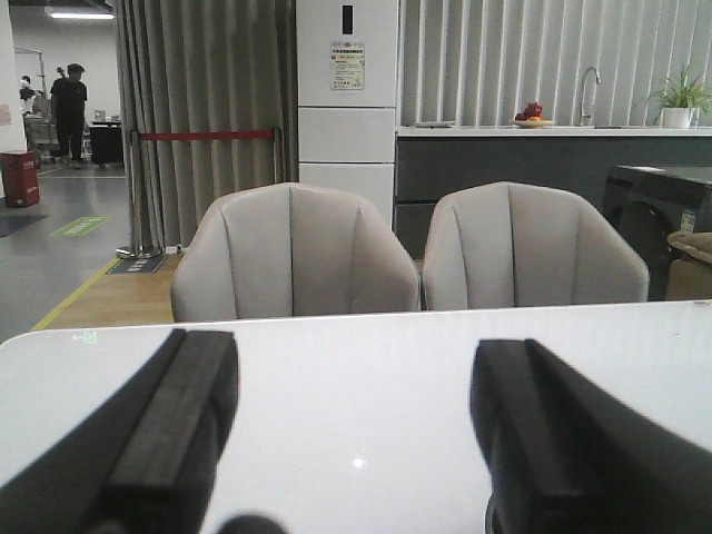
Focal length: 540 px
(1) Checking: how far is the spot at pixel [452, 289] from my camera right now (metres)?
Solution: 1.137 metres.
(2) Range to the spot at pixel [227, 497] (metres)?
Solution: 0.481 metres.
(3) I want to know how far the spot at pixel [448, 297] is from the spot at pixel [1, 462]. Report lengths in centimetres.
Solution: 80.6 centimetres.
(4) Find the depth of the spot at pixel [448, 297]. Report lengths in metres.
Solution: 1.124 metres.
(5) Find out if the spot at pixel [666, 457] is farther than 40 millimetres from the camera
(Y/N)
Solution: Y.
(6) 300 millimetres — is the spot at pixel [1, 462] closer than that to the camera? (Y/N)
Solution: N.
